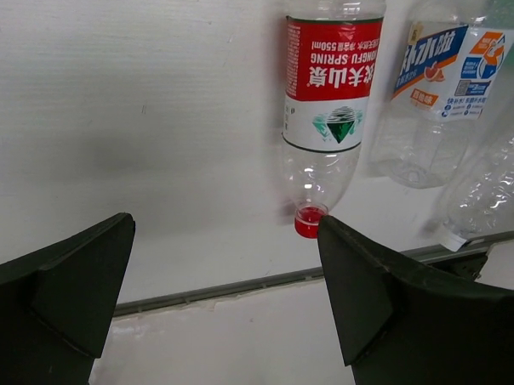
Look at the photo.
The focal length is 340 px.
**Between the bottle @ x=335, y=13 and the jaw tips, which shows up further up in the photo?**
the bottle @ x=335, y=13

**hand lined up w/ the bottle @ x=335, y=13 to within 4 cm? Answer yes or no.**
no

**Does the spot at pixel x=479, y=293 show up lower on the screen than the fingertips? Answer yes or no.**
yes

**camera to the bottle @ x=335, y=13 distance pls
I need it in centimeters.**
roughly 21.8 cm

